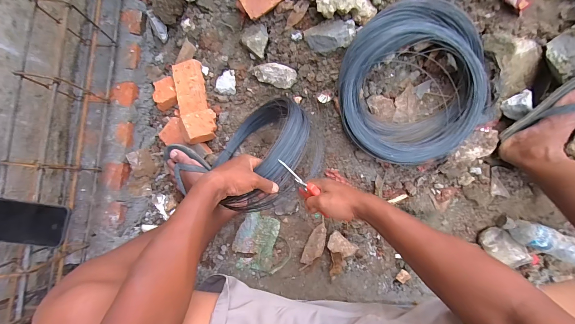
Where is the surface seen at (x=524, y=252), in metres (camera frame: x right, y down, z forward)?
(0.594, 0.227, 0.703)

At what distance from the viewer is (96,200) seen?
2.393ft

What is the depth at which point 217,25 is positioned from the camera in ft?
2.638

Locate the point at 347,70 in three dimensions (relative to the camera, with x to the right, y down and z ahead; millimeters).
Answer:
(134, -204, 623)

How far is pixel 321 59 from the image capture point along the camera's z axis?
27.29 inches

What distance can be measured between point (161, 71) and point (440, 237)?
843 millimetres

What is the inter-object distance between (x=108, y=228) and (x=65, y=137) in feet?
0.880

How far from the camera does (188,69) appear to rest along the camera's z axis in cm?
78.4

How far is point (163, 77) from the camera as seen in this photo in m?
0.855

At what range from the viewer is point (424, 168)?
0.701m

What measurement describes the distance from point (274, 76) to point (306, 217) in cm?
38.0

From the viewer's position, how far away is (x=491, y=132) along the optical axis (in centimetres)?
67.9

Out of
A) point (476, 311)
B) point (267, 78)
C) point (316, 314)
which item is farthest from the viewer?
point (267, 78)

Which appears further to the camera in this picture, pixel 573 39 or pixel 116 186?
pixel 116 186

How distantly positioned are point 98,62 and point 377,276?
96.3cm

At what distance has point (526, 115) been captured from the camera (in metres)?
0.636

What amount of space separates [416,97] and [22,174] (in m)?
0.939

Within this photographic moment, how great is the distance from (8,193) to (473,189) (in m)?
1.070

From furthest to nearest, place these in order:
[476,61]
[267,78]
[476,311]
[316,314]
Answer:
[267,78] → [476,61] → [316,314] → [476,311]

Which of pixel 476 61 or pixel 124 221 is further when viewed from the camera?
pixel 124 221

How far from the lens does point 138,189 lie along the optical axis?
2.600 ft

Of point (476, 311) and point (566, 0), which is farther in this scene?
point (566, 0)

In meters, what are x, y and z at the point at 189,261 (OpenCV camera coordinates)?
(-0.124, 0.126, 0.356)
